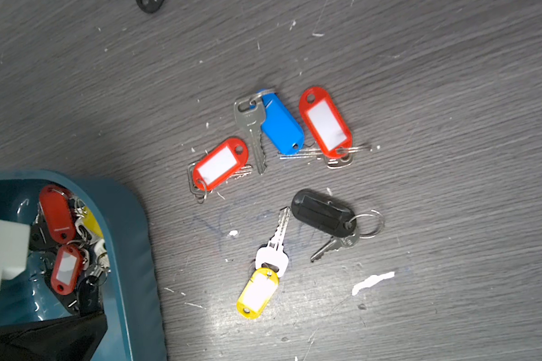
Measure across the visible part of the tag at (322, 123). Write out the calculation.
True size ~ 2.2 cm
Opposite edges: (310, 130), (340, 114)
Size in pixels = sqrt((340 - 310)**2 + (130 - 114)**2) = 34 px
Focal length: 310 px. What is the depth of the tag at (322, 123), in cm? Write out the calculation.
Depth = focal length * true size / size in pixels = 310 * 2.2 / 34 = 20.1 cm
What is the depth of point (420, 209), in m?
0.213
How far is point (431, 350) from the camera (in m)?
0.233
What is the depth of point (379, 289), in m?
0.232
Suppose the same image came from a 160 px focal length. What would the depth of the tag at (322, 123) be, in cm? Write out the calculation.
Depth = focal length * true size / size in pixels = 160 * 2.2 / 34 = 10.4 cm
